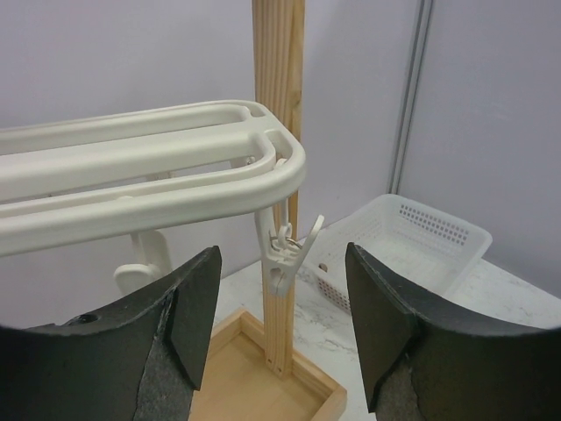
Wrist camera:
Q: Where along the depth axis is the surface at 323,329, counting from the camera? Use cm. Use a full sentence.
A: The estimated depth of the surface at 323,329 from the camera is 64.5 cm.
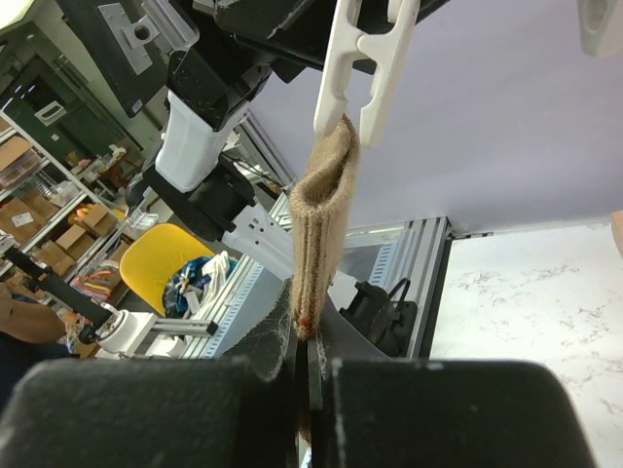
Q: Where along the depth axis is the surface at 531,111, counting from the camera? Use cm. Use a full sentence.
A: The estimated depth of the surface at 531,111 from the camera is 55.9 cm.
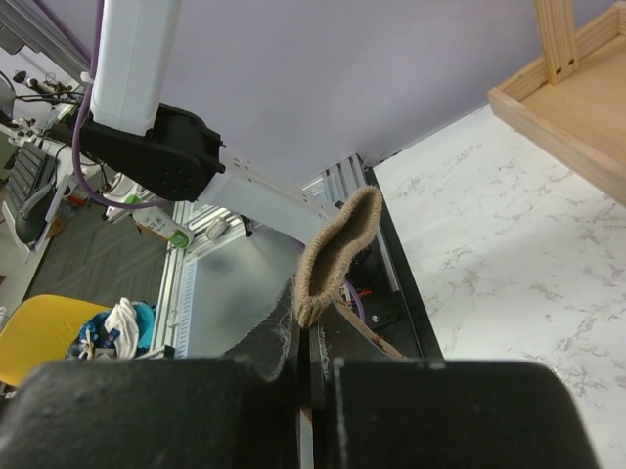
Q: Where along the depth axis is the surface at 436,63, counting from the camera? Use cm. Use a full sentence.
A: The estimated depth of the surface at 436,63 from the camera is 70.9 cm.
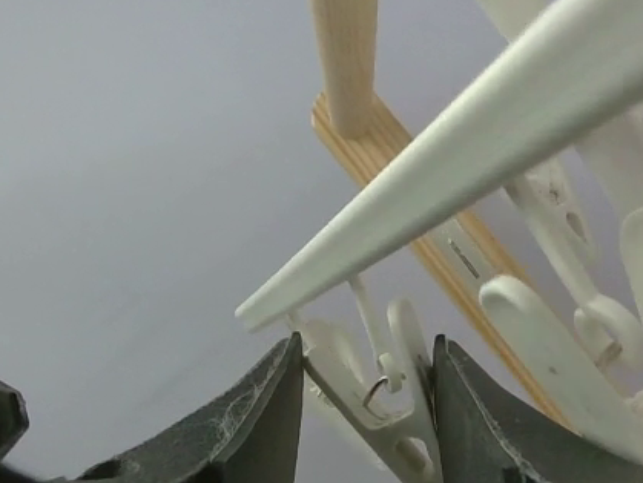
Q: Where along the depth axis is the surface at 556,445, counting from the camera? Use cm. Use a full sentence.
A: The estimated depth of the surface at 556,445 from the camera is 7.9 cm.
